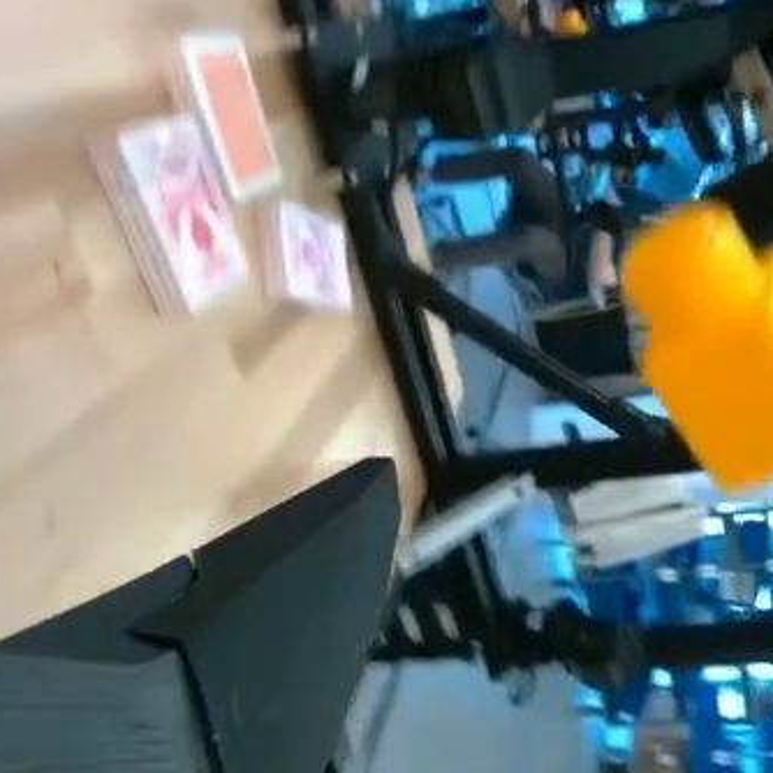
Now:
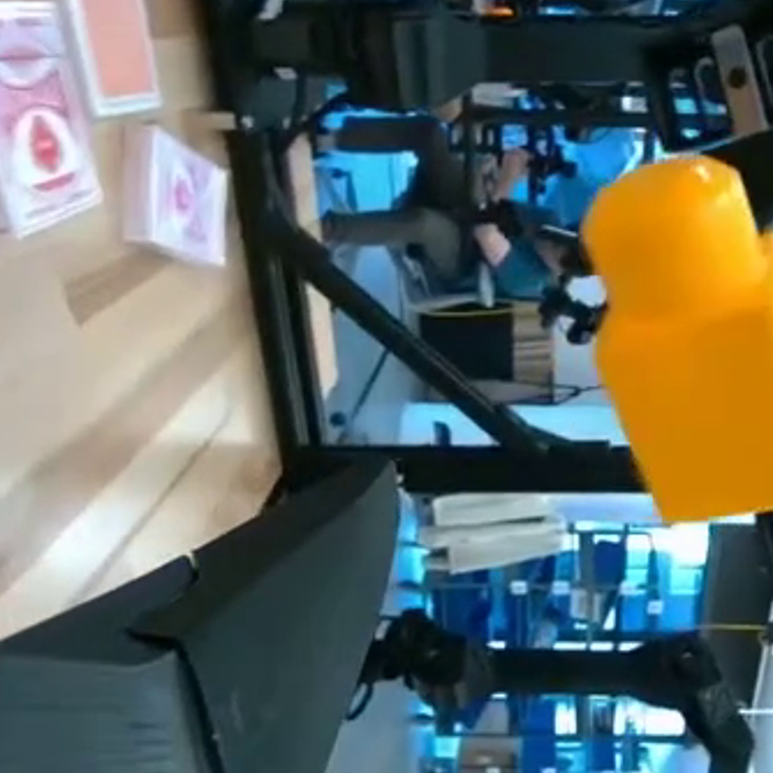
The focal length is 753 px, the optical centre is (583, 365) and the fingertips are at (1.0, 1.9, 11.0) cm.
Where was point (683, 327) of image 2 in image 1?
[703, 342]
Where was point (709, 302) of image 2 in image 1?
[718, 321]
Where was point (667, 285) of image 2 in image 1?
[686, 312]
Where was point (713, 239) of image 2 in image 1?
[716, 272]
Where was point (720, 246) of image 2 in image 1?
[722, 277]
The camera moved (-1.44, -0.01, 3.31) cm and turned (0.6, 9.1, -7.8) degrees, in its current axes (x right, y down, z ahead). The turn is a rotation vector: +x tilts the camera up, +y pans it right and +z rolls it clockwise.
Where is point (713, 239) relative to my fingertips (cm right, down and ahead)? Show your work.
In image 1: (716, 272)
Lens distortion: small
Corrected for the turn = (716, 272) rotated by (-0.6, -9.1, 7.8) degrees = (606, 292)
Disparity in x = 606 - 713 = -107 px
Pixels from centre = 606 - 583 = 23 px
Depth = (focal length * move right - pixels from centre * move ahead) / disparity = (753 * (-1.44) - 23 * 3.31) / (-107) = (-1084.32 - 76.13) / (-107) = -1160.45 / (-107) = 10.8 cm
Right of the camera = (x - centre x) * depth / focal length = (713 - 583) * 10.8 / 753 = 1.9 cm
Down from the camera = (y - centre y) * depth / focal length = (239 - 365) * 10.8 / 753 = -1.8 cm
From the fingertips = (right, down, depth) - fingertips = (1.9, -1.8, 10.8) - (1.0, 1.9, 11.0) = (0.9, -3.7, -0.2) cm
Would the fingertips close on that exact spot? no
